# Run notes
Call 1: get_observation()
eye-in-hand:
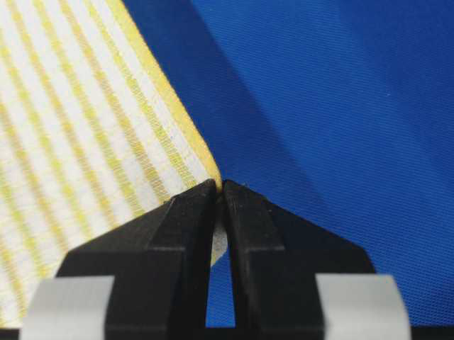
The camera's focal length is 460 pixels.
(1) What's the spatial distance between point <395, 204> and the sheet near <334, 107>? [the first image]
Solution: 0.056 m
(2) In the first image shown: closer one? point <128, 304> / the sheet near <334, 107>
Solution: point <128, 304>
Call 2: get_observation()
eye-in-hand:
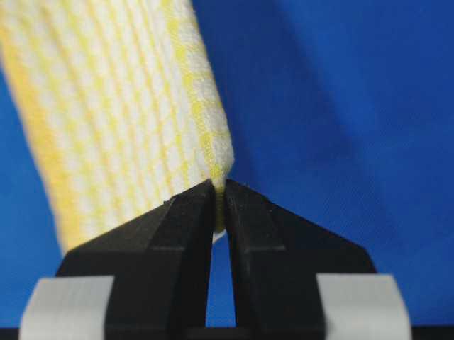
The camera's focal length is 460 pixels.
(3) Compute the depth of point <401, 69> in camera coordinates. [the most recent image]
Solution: 0.247 m
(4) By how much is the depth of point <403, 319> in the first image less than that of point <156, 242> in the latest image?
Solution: 0.022 m
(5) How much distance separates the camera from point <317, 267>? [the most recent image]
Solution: 0.080 m
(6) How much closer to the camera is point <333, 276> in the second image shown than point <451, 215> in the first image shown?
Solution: 0.137 m
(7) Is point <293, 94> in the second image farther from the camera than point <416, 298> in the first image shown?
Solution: yes
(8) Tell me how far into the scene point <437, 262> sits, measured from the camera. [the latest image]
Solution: 0.230 m
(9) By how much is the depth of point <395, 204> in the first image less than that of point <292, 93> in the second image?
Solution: 0.033 m
